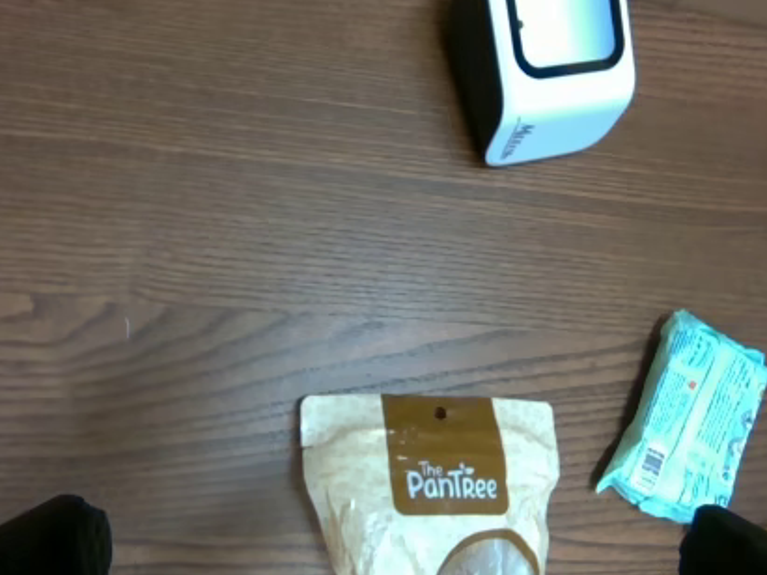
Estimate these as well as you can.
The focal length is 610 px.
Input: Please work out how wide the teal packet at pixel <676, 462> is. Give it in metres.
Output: From the image, the width of the teal packet at pixel <676, 462> is estimated at 0.071 metres.
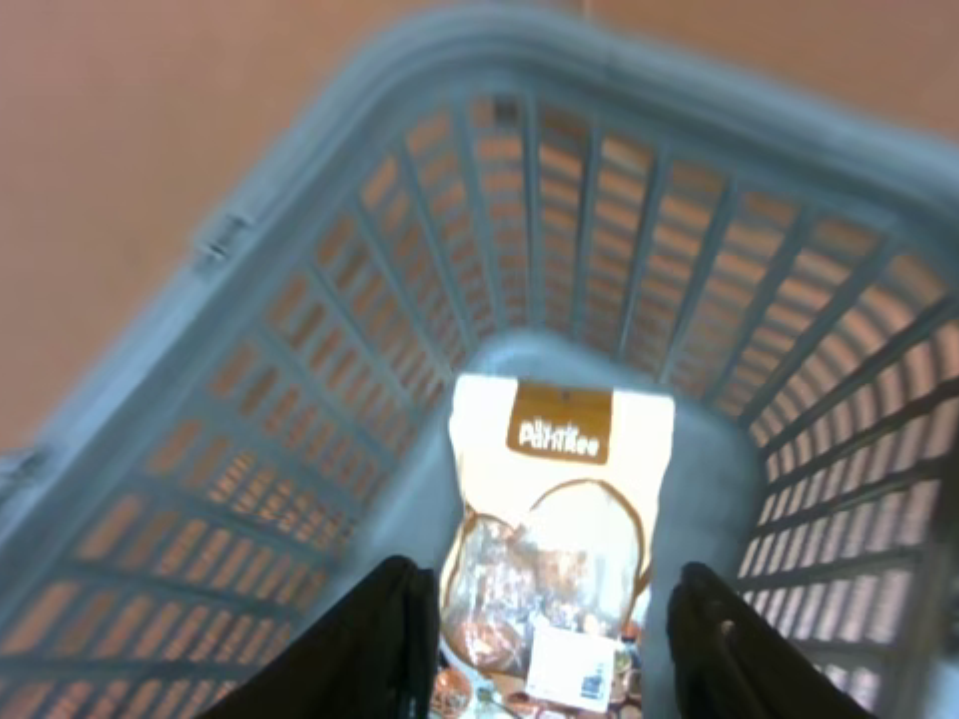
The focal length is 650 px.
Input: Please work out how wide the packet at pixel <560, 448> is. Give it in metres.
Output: From the image, the width of the packet at pixel <560, 448> is estimated at 0.127 metres.
